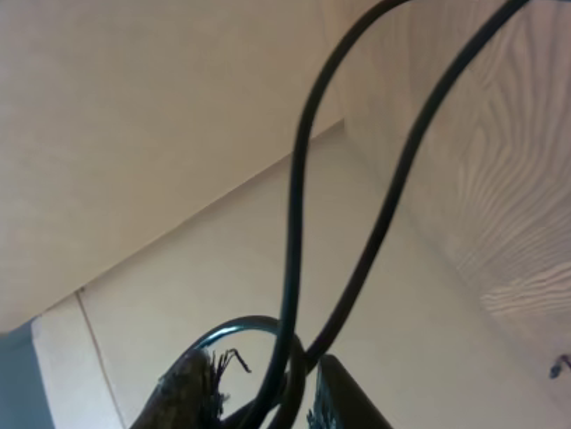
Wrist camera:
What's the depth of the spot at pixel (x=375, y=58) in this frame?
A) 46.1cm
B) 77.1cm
A
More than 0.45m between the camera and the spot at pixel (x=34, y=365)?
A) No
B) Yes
B
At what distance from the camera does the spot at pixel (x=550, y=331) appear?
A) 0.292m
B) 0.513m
B
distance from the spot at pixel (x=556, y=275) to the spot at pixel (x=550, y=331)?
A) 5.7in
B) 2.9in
A
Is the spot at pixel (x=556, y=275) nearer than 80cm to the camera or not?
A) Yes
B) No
A
